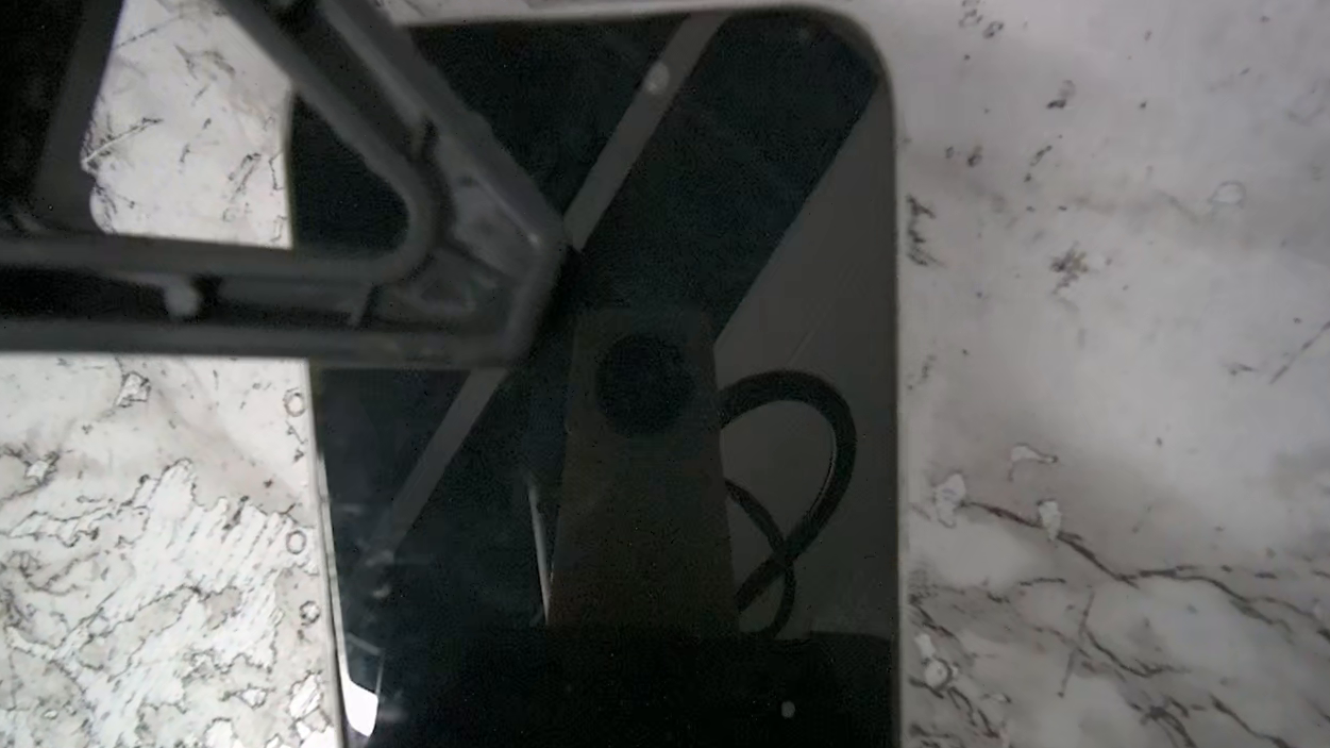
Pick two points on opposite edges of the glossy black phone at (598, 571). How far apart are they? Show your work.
Actual span ~ 6.8 cm
Edges: (338, 573), (897, 569)
Span in pixels = sqrt((897 - 338)**2 + (573 - 569)**2) = 559 px
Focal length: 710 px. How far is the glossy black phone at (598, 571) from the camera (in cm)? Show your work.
Depth = focal length * actual span / span in pixels = 710 * 6.8 / 559 = 8.6 cm
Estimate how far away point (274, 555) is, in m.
0.169
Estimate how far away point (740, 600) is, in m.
0.086
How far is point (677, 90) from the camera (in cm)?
8.0
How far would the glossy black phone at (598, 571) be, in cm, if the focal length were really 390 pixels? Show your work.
Depth = focal length * actual span / span in pixels = 390 * 6.8 / 559 = 4.7 cm
